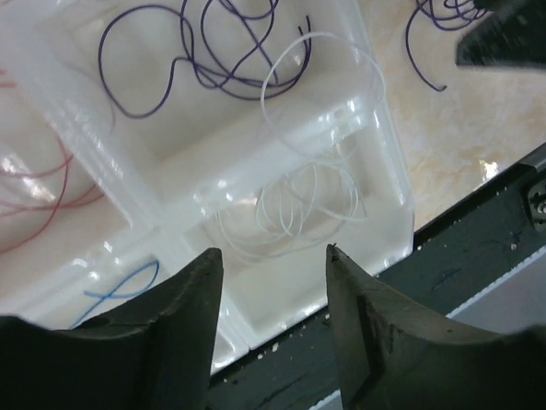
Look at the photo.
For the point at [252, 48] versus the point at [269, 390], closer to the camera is the point at [252, 48].
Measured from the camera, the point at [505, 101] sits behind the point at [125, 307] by 253 mm.
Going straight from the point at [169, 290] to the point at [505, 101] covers 366 mm.
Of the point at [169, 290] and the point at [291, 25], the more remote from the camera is the point at [291, 25].
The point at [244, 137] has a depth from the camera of 229 mm.
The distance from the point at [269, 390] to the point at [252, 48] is 346 mm.
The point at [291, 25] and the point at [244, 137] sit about 92 mm from each other.
